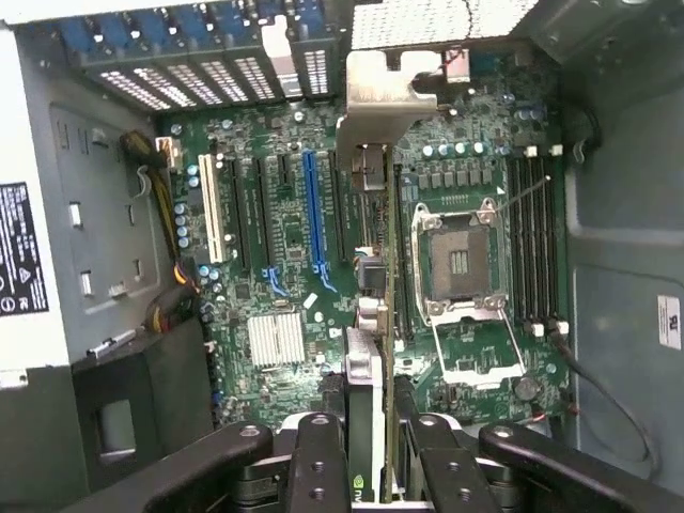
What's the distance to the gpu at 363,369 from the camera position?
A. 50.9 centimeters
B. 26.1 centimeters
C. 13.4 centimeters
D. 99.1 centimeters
C

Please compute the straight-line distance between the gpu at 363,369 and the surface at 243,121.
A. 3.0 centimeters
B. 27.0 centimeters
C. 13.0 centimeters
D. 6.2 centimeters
B

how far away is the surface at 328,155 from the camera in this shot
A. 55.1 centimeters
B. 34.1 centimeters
B

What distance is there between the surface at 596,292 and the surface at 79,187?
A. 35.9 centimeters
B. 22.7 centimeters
A

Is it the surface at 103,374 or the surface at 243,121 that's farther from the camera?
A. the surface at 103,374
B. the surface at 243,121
B

